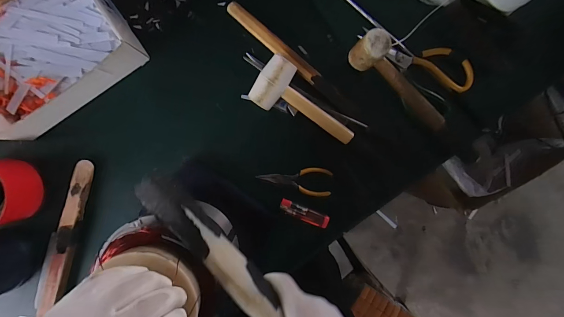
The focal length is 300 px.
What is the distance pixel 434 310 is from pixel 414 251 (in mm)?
293

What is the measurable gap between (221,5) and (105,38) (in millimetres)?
186

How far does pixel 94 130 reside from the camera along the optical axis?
0.504 metres

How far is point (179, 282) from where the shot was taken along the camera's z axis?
282mm

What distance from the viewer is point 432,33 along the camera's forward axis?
470mm

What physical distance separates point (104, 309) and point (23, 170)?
38.1cm

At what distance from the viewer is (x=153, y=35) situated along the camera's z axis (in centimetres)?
49.2

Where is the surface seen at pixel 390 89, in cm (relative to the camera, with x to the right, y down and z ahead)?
(17.0, -10.8, 46.7)

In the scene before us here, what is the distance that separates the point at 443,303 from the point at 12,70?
5.335ft

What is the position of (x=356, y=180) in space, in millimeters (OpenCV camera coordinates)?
(120, 36, 483)

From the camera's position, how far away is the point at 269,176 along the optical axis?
0.493 m

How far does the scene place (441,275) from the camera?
1.311m

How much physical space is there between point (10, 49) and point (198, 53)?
274 millimetres

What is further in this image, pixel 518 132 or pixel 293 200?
pixel 518 132

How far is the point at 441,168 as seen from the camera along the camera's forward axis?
0.826 metres

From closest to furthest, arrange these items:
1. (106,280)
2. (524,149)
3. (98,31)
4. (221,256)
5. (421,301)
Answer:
(106,280) → (221,256) → (98,31) → (524,149) → (421,301)

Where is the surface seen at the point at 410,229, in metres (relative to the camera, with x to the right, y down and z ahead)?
(0.559, 0.309, 1.301)

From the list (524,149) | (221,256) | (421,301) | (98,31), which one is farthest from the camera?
(421,301)

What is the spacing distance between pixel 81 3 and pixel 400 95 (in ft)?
1.650

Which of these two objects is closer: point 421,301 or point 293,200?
point 293,200

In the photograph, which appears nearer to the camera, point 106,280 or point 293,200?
point 106,280

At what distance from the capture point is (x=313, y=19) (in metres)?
0.497

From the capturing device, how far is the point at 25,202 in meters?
0.466
